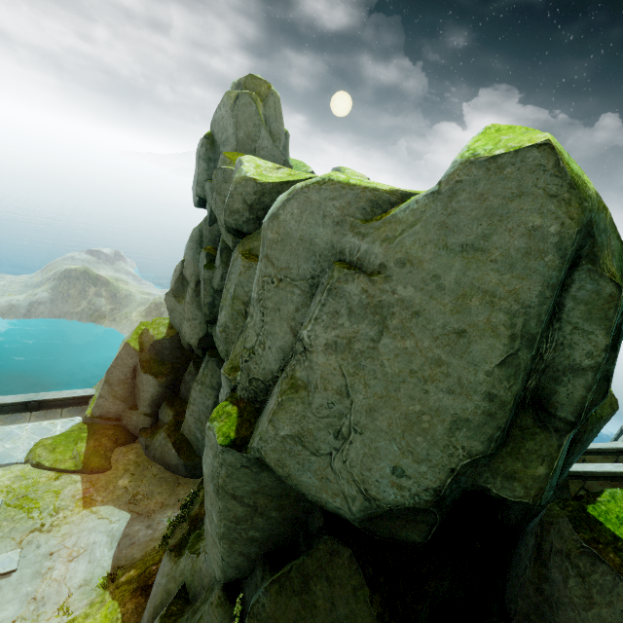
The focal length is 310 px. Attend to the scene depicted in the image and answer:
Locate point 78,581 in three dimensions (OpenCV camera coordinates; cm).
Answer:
(-916, 1061, 1223)

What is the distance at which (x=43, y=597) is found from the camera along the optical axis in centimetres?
1156

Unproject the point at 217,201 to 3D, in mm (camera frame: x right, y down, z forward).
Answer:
(-3463, -4073, 11484)

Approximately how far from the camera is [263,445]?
15.2ft

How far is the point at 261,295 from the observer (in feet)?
16.8

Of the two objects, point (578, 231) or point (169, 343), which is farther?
point (169, 343)

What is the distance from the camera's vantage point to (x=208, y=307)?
1503 cm

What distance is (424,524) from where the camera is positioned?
421cm

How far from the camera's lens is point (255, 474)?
16.6 ft

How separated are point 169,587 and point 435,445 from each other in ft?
34.5

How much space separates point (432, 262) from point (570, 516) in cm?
501

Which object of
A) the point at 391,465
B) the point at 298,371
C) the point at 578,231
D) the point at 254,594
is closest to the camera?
the point at 578,231

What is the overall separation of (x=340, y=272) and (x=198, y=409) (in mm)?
15970

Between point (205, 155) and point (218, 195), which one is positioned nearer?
point (218, 195)

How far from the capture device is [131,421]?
19109 millimetres

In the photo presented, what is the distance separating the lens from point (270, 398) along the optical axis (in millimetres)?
5102

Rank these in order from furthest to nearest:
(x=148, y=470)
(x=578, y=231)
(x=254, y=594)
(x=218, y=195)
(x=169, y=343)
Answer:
1. (x=169, y=343)
2. (x=148, y=470)
3. (x=218, y=195)
4. (x=254, y=594)
5. (x=578, y=231)

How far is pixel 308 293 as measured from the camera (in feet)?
15.5

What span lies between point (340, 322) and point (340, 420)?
1.32 meters

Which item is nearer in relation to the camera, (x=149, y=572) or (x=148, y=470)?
(x=149, y=572)

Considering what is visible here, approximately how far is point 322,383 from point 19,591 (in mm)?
16157

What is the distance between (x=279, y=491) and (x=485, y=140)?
5.84 metres

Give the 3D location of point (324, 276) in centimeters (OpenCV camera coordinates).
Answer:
(18, -48, 432)
